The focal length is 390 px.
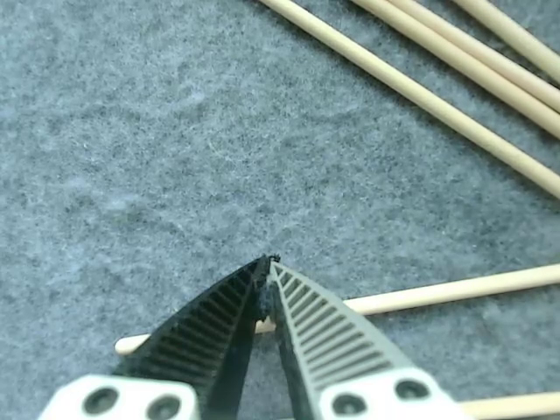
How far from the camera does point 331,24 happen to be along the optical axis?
0.456ft

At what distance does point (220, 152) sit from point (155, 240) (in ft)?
0.125

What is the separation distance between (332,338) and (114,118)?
0.361 feet

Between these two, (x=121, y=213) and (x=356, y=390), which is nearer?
(x=356, y=390)

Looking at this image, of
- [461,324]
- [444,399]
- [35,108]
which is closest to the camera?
[444,399]

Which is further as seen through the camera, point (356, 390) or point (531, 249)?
point (531, 249)

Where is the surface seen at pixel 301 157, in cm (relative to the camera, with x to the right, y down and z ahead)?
(0.7, -1.7, 13.5)

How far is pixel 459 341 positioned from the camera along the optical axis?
12.5 centimetres

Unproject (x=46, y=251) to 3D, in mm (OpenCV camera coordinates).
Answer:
(-83, 15, 142)

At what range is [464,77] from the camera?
0.133m

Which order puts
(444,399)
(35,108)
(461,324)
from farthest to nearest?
1. (35,108)
2. (461,324)
3. (444,399)

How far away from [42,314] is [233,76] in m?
0.108

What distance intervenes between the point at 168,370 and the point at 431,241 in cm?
8.9

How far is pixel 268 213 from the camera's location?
13.5cm

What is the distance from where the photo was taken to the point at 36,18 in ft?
0.495

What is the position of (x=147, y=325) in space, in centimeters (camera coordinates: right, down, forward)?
(-4.5, 4.0, 13.6)

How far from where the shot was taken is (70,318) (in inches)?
5.45

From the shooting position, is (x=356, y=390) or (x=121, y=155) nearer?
(x=356, y=390)

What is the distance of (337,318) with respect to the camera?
92 millimetres

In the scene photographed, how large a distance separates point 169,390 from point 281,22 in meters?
0.123

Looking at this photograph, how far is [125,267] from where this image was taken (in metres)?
0.138

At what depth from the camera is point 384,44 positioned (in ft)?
0.447

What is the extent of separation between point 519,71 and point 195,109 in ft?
0.356
